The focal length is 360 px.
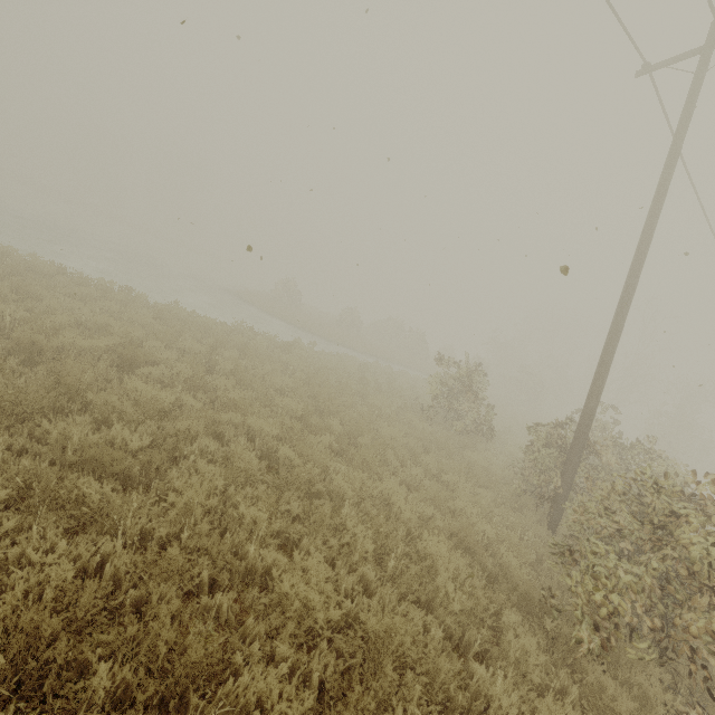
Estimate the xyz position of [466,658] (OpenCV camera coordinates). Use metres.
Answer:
(1.31, 3.63, 4.31)

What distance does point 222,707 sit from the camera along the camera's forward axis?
2.74 m

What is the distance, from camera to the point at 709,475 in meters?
4.92

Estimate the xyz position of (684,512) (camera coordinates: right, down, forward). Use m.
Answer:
(4.28, 2.03, 4.68)

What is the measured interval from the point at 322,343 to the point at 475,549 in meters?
18.0

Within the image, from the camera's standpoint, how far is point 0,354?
639 cm

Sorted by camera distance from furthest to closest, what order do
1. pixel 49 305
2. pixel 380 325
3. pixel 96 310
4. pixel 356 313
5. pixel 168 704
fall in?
pixel 380 325 → pixel 356 313 → pixel 96 310 → pixel 49 305 → pixel 168 704

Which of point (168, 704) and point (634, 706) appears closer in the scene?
point (168, 704)

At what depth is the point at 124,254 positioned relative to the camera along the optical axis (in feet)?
83.5

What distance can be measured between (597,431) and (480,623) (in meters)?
10.5

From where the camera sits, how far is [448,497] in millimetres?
7695

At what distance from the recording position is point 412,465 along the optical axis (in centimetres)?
869

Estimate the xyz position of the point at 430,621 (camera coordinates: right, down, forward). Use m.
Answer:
(0.88, 3.18, 4.30)

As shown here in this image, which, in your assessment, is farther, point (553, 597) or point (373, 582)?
point (553, 597)

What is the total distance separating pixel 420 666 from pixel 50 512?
4024 mm

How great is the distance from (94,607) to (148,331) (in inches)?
336

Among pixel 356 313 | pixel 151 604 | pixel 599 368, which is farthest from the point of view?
pixel 356 313

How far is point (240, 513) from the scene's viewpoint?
14.5 feet

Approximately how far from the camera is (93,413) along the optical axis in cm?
534

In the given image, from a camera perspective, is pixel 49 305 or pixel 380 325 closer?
pixel 49 305

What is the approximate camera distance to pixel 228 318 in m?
19.1
